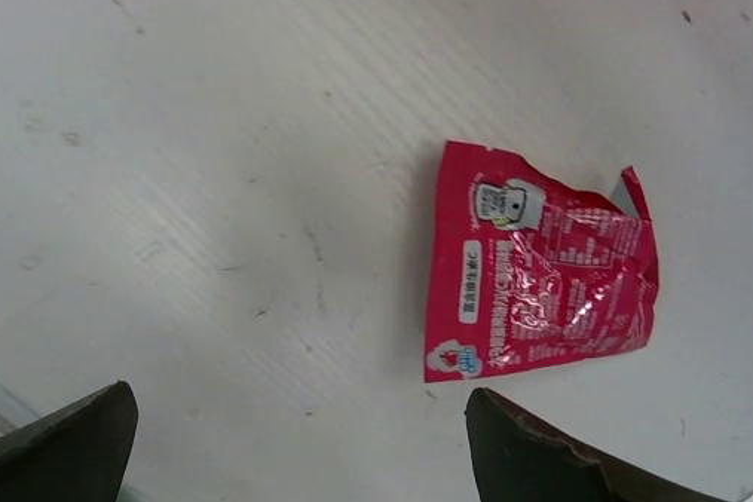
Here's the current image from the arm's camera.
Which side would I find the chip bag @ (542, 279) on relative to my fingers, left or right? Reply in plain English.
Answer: Hmm, right.
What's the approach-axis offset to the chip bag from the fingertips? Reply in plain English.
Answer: Something like 3.0 inches.
